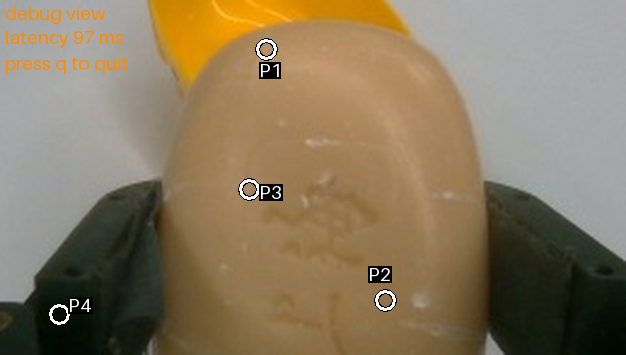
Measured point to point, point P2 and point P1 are 1.7 inches apart.
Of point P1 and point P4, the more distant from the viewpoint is point P1.
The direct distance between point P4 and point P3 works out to 1.3 inches.
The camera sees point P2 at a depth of 3.1 inches.
